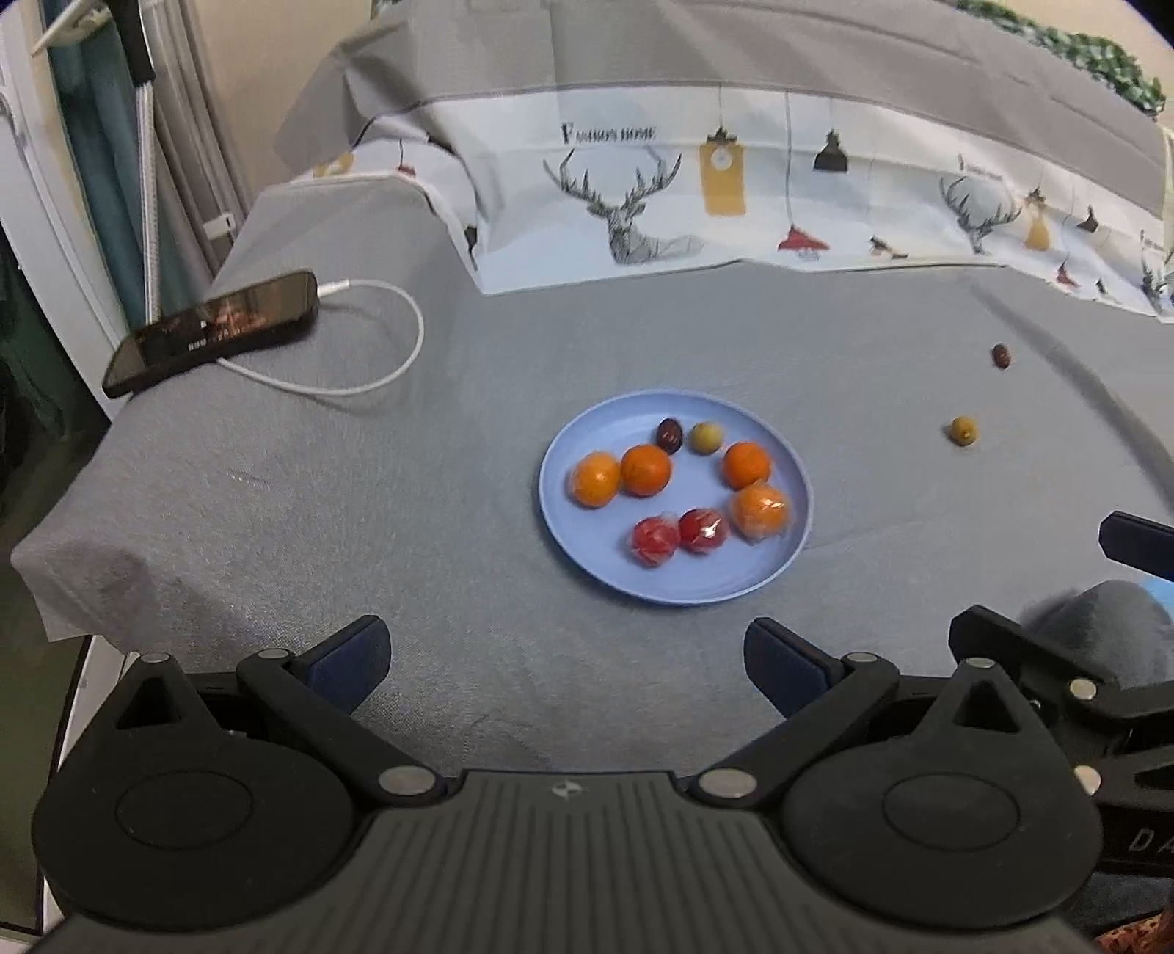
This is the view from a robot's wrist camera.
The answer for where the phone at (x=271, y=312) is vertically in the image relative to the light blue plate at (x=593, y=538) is up.
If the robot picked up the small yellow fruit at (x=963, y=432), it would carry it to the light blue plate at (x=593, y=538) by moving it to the left in the frame.
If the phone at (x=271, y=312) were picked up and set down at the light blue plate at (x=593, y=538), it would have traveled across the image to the right.
